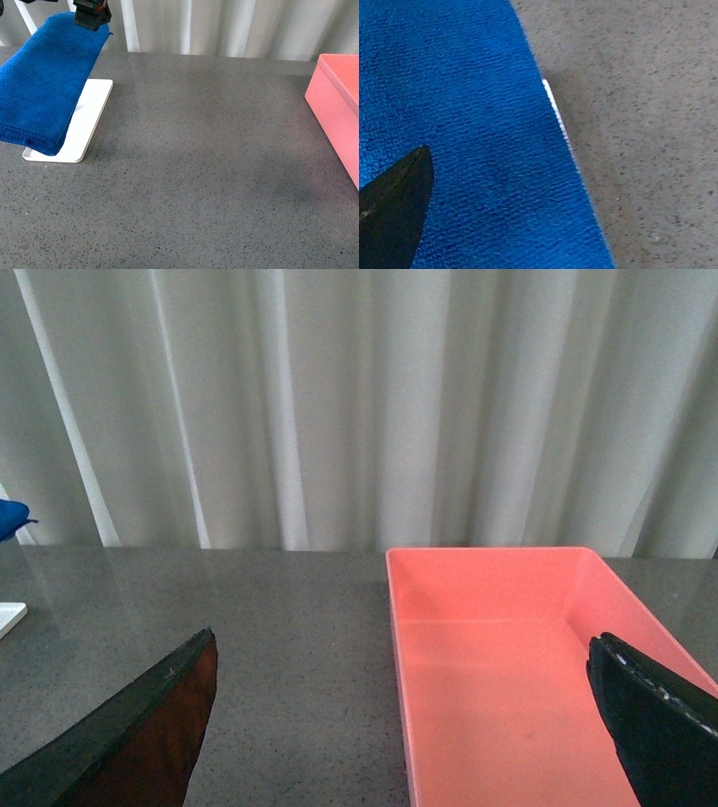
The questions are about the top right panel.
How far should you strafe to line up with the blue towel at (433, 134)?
left 0.063 m
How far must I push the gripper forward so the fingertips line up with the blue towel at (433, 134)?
0.068 m
